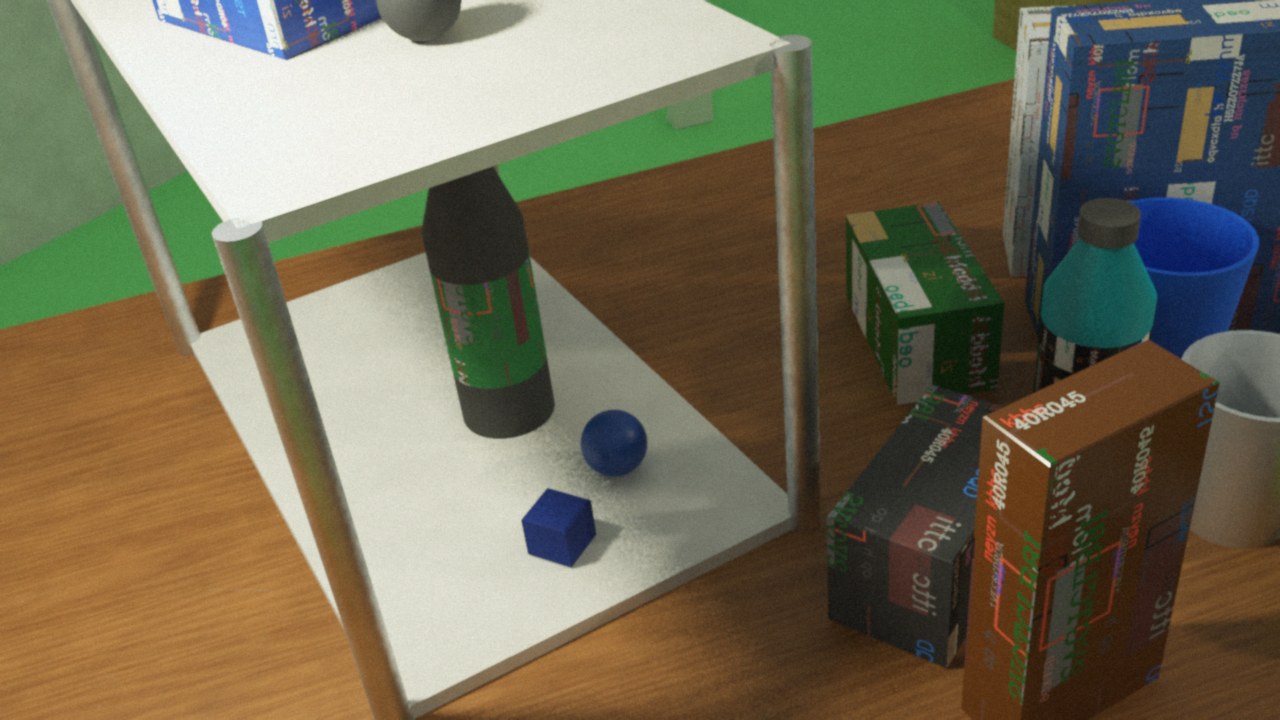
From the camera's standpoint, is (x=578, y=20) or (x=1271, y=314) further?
(x=1271, y=314)

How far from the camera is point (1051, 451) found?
1.629 ft

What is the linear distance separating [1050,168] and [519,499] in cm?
38.2

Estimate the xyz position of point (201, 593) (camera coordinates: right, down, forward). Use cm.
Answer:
(-25.1, 13.4, 73.9)

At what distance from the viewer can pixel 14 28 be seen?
96.74 inches

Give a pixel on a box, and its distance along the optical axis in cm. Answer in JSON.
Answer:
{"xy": [923, 302], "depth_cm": 78.6}

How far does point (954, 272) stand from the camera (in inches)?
31.89

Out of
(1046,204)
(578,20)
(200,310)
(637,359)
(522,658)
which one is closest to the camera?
(578,20)

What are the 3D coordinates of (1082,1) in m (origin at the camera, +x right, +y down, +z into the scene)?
(0.928, -0.752, 2.708)

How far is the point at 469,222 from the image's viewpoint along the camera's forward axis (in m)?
0.726

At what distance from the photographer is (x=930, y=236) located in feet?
2.780

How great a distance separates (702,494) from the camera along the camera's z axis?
751mm

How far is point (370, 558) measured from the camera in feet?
2.409

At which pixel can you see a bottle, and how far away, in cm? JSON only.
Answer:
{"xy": [488, 305], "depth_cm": 75.3}

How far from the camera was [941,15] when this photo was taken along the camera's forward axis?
3151 mm

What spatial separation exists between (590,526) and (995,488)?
0.263 meters

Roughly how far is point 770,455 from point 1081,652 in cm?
25.4

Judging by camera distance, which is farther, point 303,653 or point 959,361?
point 959,361

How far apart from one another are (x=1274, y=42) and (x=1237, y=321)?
18.9cm
